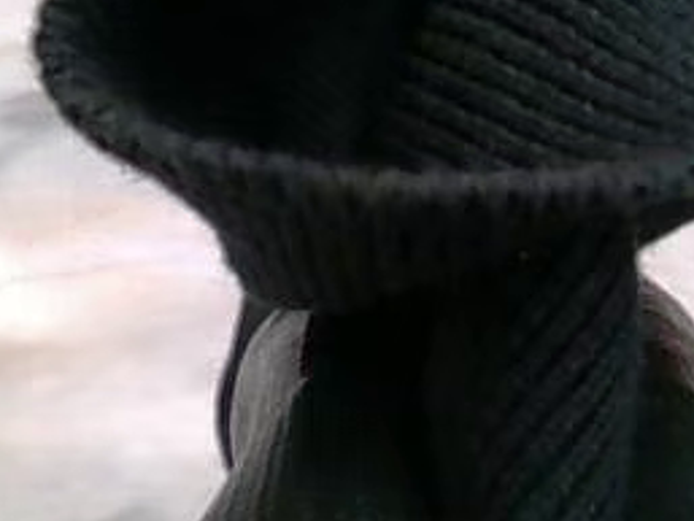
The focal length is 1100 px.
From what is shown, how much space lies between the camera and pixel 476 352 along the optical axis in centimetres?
6.0

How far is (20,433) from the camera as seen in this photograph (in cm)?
80.7

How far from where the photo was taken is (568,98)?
0.06 metres

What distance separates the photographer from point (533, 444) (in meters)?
0.06

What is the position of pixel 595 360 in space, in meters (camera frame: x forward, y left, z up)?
(0.057, -0.013, -0.005)

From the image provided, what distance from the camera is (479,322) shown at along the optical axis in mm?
60

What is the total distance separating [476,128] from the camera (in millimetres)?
64

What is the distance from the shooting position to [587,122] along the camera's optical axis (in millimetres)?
61

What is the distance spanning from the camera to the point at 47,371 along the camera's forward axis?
0.83 m

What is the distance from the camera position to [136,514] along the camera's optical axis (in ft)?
2.62
